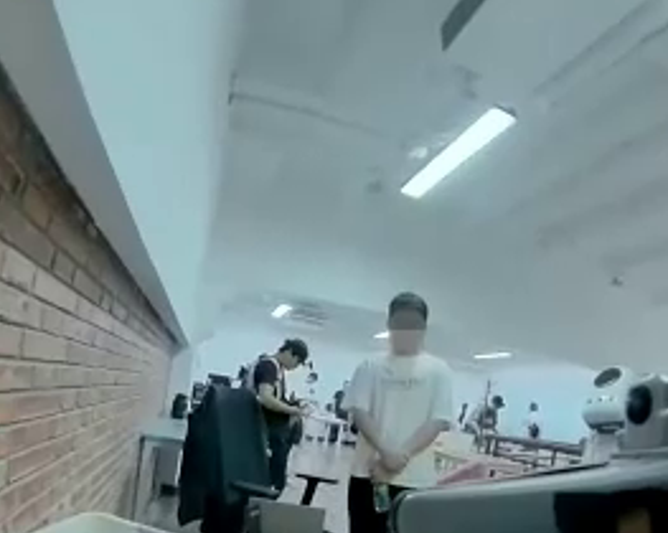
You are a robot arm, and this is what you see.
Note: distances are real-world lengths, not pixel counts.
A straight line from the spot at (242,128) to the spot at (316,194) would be 1.04 m long.
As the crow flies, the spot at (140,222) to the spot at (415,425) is 1.32 m.
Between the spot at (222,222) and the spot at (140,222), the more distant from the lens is the spot at (222,222).
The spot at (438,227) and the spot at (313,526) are 3.62 m apart.
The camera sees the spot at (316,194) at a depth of 3.68 m.
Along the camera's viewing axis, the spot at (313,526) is 0.61 m out.
